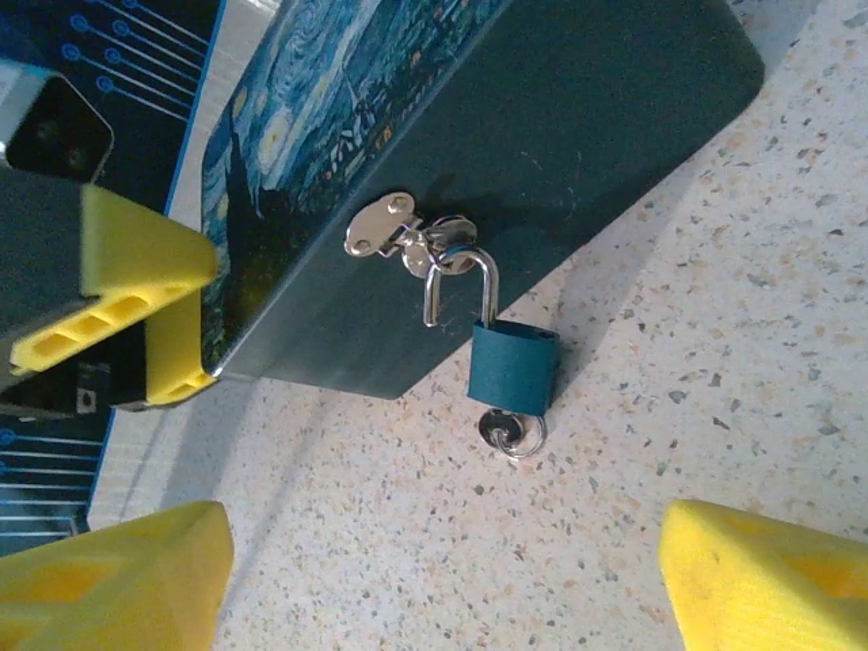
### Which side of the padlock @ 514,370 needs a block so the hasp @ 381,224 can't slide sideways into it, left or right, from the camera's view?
left

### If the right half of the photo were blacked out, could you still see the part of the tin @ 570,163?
no

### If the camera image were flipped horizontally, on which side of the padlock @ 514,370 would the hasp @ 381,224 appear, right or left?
right

